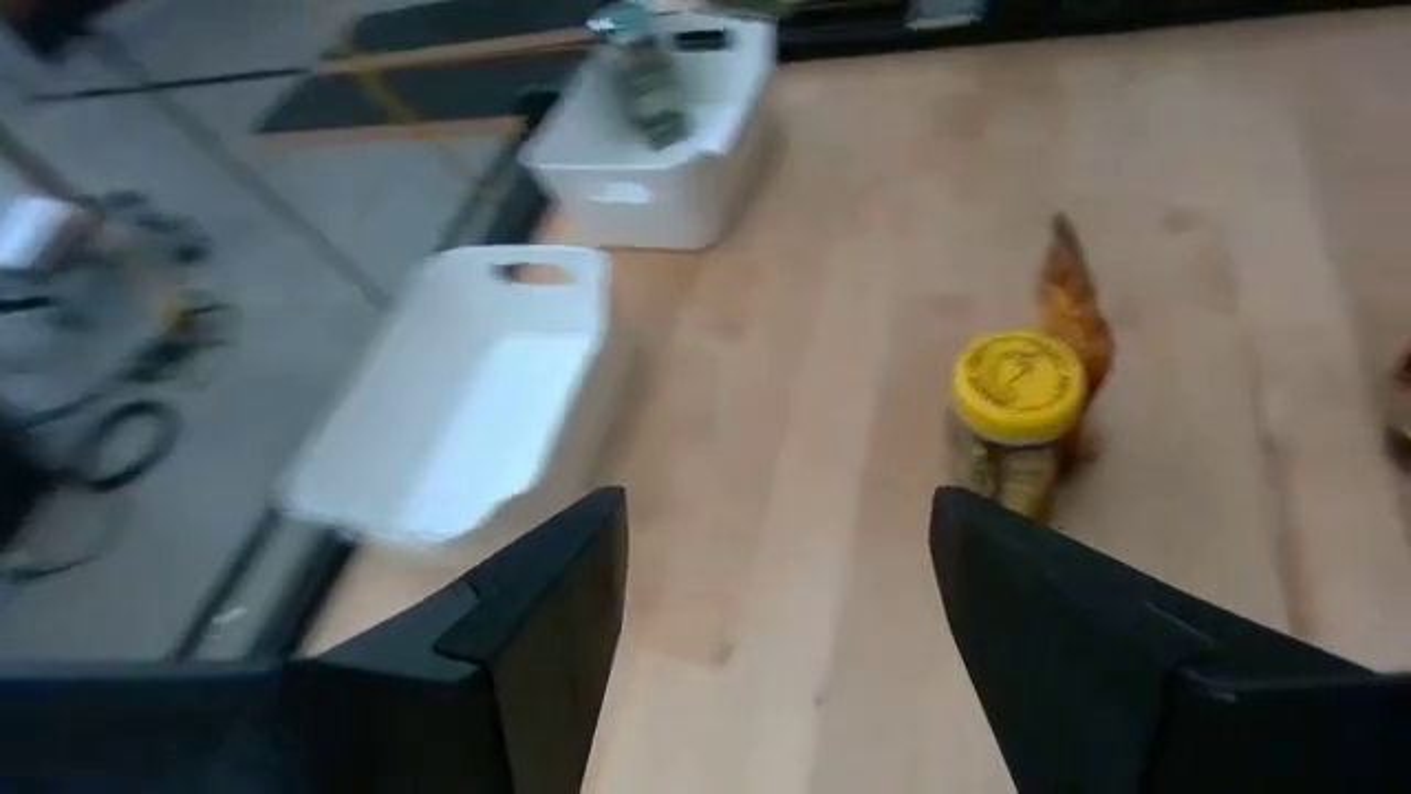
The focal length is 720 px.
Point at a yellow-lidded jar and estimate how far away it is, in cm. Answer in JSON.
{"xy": [1017, 376], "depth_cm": 27.7}
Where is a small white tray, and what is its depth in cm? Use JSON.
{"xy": [448, 453], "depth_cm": 47.6}
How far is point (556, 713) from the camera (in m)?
0.074
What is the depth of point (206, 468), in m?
1.814
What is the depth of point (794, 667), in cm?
34.2
